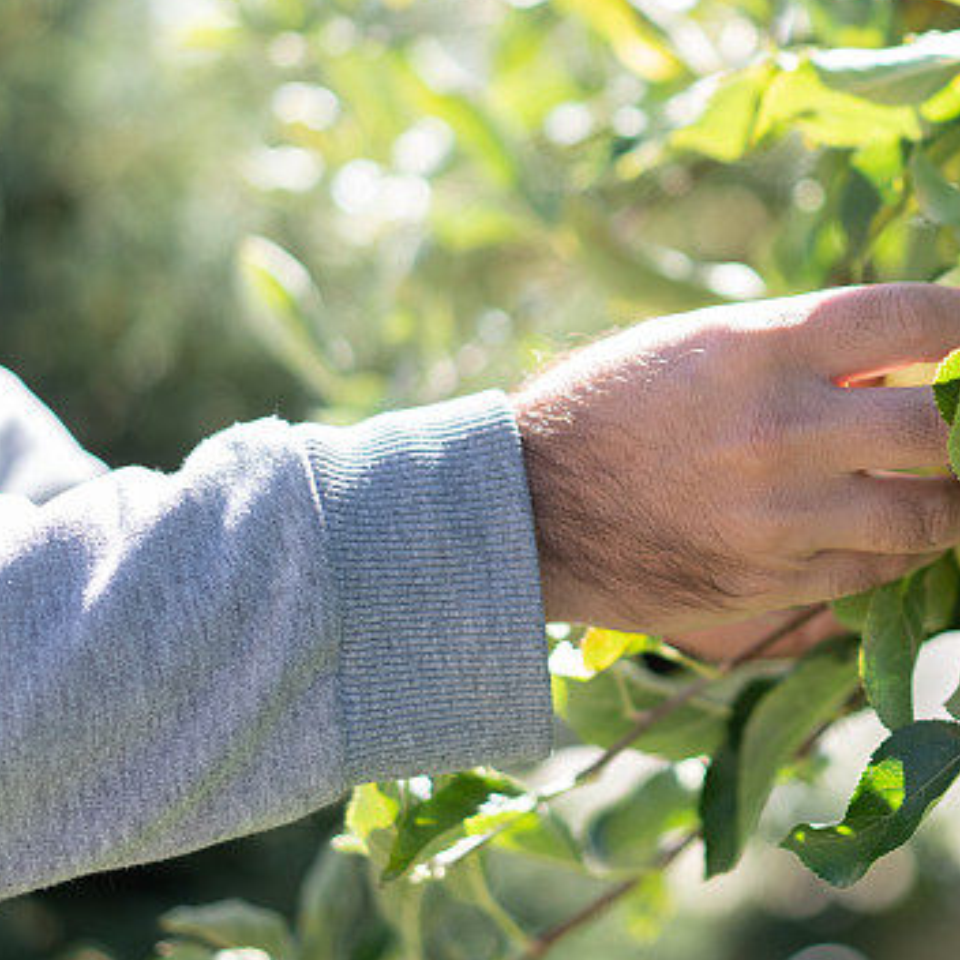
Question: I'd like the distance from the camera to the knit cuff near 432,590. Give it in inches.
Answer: 30.3 in

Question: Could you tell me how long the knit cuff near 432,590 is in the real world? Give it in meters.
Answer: 0.101 m

